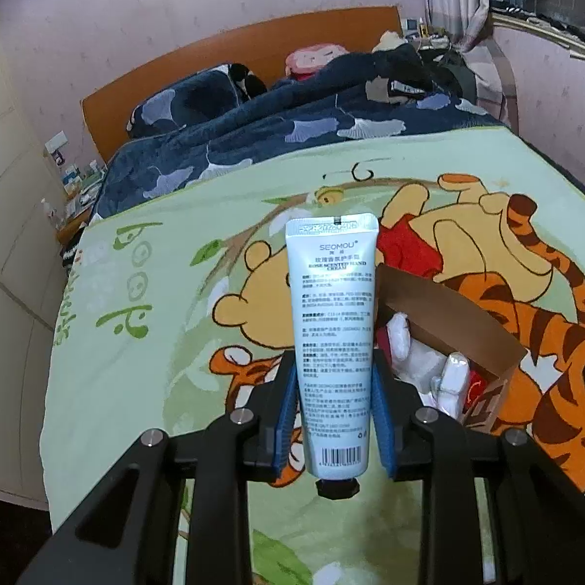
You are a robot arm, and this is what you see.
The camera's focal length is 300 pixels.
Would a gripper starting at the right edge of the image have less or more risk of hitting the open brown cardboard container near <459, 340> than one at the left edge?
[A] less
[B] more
B
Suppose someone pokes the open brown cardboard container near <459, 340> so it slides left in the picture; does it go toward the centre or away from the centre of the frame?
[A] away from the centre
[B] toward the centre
B
